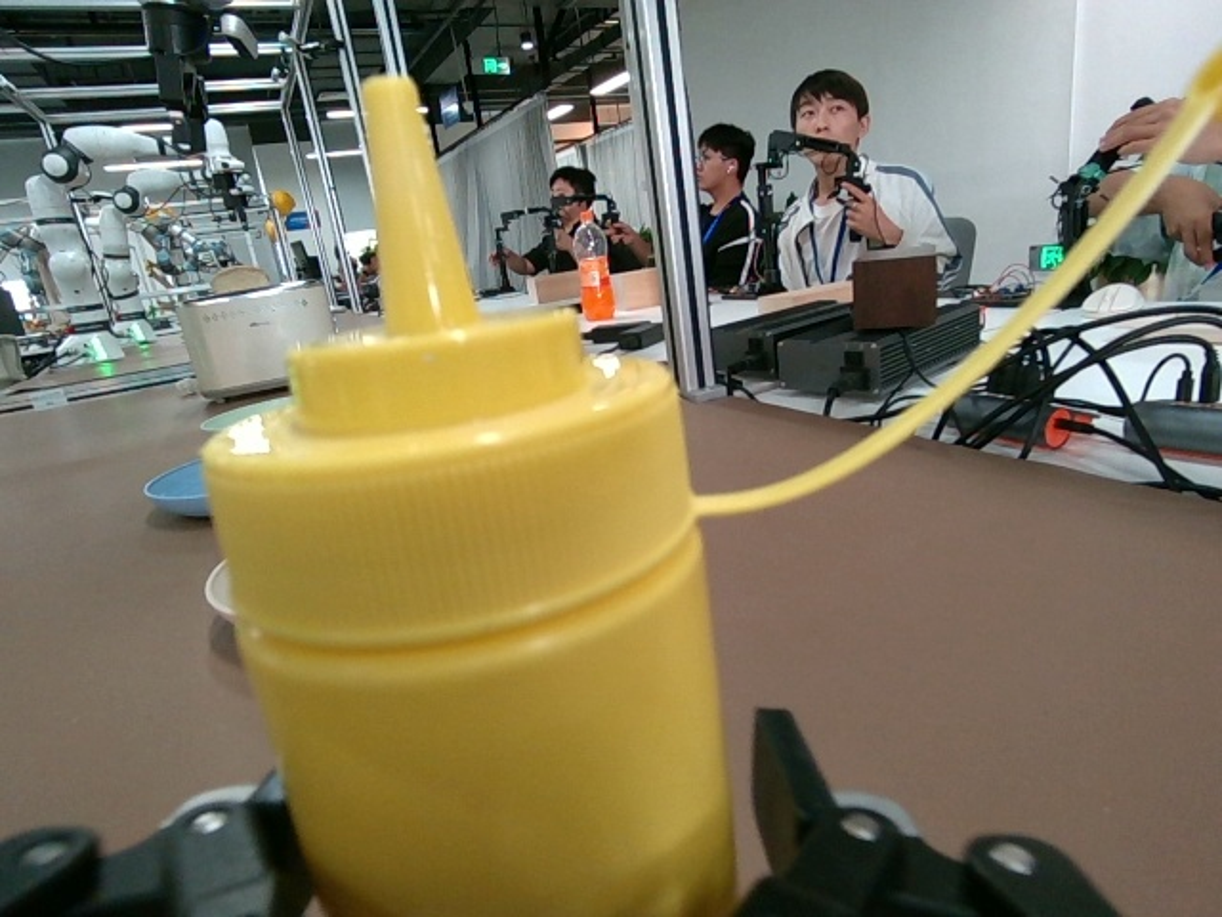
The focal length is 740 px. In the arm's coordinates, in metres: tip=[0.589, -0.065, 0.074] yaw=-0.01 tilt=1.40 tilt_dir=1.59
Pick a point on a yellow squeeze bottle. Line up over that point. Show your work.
Yellow squeeze bottle: pixel (461, 539)
Going straight down, the gripper lands: below the picture
Error right in the picture ≈ 0.005 m
Error up in the picture ≈ -0.067 m (as if seen from straight overhead; perspective puts the point's pixel above the landing spot)
Picture right, in the arm's axes = (cos(yaw), sin(yaw)) = (cos(-0.01), sin(-0.01)) = (1.000, -0.010)
Picture up, in the arm's axes = (-sin(yaw), cos(yaw)) = (0.010, 1.000)
Move = error right × picture right + error up × picture up = 0.005 × (1.000, -0.010) + (-0.067) × (0.010, 1.000) = (0.004, -0.067) m
Goal = tip + move = (0.589, -0.065) + (0.004, -0.067) = (0.593, -0.132) m
Distance to move = √(0.004² + (-0.067)²) = 0.067 m
Lined up already (within 0.02 m)? 0.067 ≥ 0.02, so no
